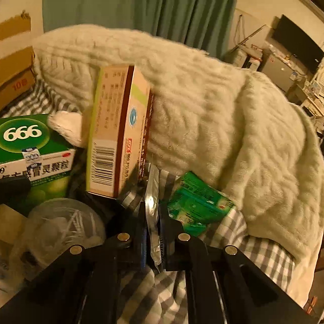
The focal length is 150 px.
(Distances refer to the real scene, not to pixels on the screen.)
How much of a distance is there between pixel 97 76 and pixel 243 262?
232mm

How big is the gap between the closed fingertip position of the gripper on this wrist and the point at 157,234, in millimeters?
40

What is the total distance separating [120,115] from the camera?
0.102 m

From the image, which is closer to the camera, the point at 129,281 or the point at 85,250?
the point at 85,250

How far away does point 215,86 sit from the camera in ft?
0.531

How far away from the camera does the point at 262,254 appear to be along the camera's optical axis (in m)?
0.128

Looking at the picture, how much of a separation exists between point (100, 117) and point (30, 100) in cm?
22.3

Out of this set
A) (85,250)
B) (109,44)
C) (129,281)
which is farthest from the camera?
(109,44)

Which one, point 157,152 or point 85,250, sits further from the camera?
point 157,152

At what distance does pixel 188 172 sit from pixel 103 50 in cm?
19.9

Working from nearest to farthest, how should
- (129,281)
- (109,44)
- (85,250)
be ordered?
(85,250) → (129,281) → (109,44)

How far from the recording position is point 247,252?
13.8 cm

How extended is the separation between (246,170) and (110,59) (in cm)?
20.8

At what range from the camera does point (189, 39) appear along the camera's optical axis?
148.5cm

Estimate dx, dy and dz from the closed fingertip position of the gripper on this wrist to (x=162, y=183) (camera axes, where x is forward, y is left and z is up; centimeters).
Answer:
(5.0, -0.7, 1.6)

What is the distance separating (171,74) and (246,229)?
203 mm

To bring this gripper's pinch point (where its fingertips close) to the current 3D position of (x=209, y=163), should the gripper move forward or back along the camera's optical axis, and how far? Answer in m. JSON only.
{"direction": "forward", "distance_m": 0.028}

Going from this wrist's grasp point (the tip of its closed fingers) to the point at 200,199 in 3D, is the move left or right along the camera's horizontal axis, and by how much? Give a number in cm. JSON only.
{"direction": "right", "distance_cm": 4.4}

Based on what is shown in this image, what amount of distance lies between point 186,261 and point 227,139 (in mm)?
127

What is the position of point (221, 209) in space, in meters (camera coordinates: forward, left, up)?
(0.134, -0.058, -0.045)

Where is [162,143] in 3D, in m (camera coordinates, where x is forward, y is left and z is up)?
(0.166, -0.001, 0.021)

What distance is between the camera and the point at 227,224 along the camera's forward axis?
13.1cm

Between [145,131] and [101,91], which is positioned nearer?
[101,91]

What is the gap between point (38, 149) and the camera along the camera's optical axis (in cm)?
9.1

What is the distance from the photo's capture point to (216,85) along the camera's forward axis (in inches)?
6.39

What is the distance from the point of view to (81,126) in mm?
114

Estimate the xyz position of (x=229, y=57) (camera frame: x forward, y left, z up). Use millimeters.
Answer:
(1375, -805, 1236)
